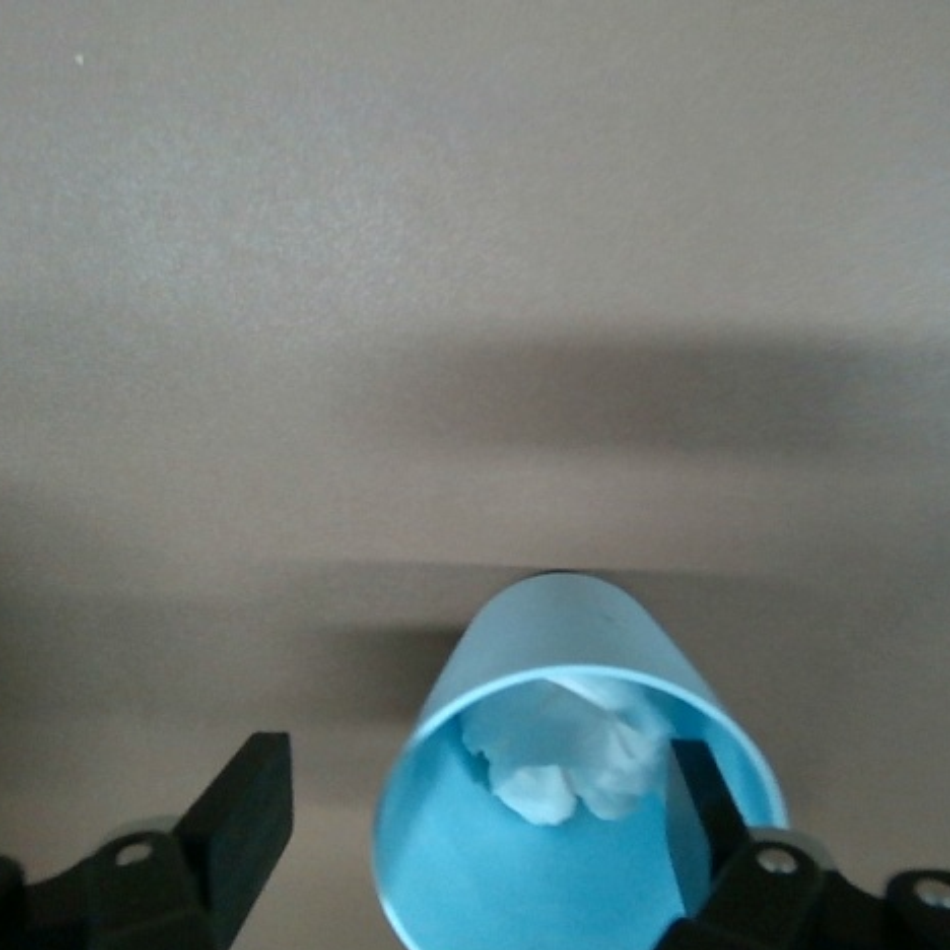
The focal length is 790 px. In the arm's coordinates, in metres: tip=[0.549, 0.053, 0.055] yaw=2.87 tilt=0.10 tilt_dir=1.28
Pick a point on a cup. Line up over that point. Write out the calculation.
Cup: pixel (482, 873)
Where the gripper would land: (487, 717)
Error right in the picture ~ 0.000 m
Error up in the picture ~ -0.029 m
Picture right, in the arm's axes = (cos(yaw), sin(yaw)) = (cos(2.87), sin(2.87)) = (-0.963, 0.268)
Picture up, in the arm's axes = (-sin(yaw), cos(yaw)) = (-0.268, -0.963)
Move = error right * picture right + error up * picture up = 0.000 * (-0.963, 0.268) + (-0.029) * (-0.268, -0.963) = (0.008, 0.028) m
Goal = tip + move = (0.549, 0.053) + (0.008, 0.028) = (0.557, 0.081) m
Distance to move = sqrt(0.008**2 + 0.028**2) = 0.029 m
Already lined up (within 0.02 m)? 0.029 >= 0.02, so no
